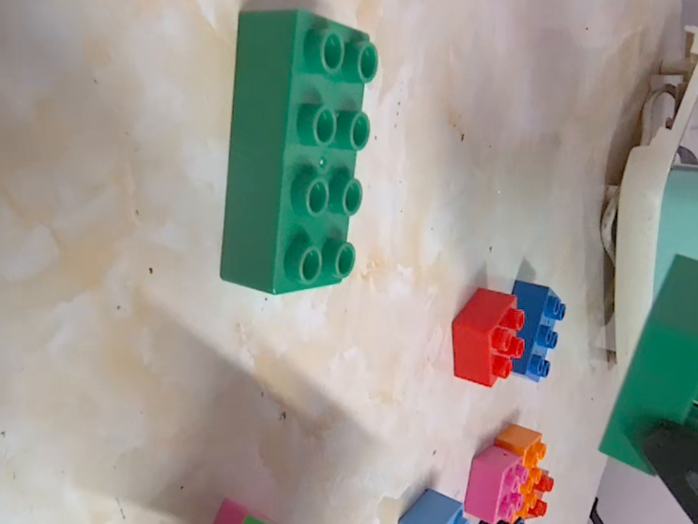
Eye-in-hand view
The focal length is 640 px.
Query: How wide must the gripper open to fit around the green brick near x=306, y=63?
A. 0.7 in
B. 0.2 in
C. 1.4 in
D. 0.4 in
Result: C.
